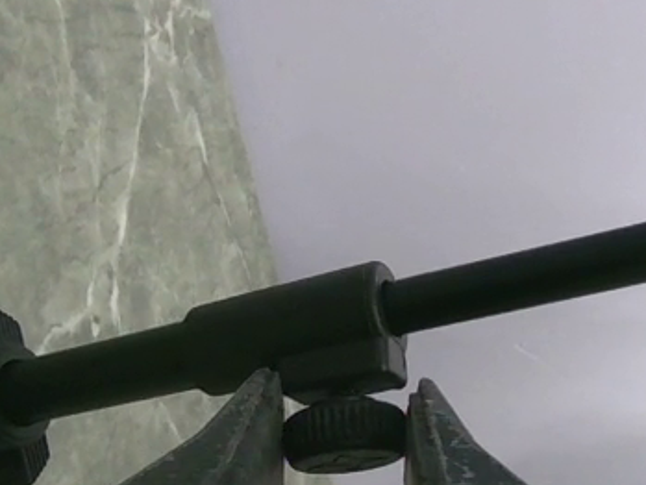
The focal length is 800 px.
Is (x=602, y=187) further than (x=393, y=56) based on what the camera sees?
No

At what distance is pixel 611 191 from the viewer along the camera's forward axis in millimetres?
483

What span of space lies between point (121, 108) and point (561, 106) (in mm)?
263

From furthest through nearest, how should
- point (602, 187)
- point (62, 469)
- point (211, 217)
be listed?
point (602, 187)
point (211, 217)
point (62, 469)

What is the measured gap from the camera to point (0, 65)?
1.029 ft

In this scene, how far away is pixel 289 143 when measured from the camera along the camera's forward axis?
1.779 ft

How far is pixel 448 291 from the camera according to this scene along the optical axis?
14.6cm

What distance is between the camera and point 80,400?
173mm

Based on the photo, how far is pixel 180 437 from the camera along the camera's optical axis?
360 millimetres

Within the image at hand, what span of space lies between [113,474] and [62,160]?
12.7cm

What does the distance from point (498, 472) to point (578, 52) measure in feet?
1.431

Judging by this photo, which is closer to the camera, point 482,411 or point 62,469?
point 62,469

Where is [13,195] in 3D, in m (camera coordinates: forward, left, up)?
(0.301, 0.112, 0.017)

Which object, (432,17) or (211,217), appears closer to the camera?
(211,217)

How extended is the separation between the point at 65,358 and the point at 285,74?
0.395 m

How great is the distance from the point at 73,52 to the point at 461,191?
253 mm

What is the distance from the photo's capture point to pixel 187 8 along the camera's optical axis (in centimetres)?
48.6

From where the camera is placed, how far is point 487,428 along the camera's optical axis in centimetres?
51.9

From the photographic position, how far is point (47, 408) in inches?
6.89

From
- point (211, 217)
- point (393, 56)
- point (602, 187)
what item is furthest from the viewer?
point (393, 56)

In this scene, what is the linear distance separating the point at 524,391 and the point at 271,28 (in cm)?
29.1

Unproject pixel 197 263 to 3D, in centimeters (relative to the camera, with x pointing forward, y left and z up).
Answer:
(41.6, 6.3, -1.1)

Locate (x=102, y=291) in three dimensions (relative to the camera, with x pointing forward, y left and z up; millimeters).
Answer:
(336, 90, -21)
